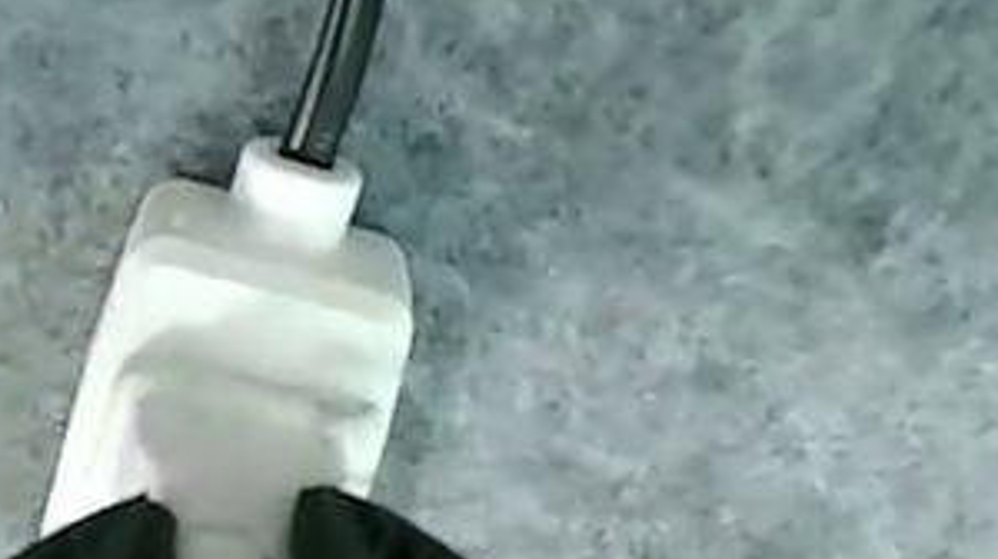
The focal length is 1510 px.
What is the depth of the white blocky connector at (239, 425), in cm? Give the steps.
True size ≈ 2.9 cm
Endpoints: (84, 376), (376, 469)
Apparent size = √((376 - 84)² + (469 - 376)²) = 306 px
Distance = focal length · true size / apparent size = 1510 · 2.9 / 306 = 14.3 cm
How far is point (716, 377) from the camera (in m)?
0.146
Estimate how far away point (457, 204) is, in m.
0.140
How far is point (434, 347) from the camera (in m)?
0.147
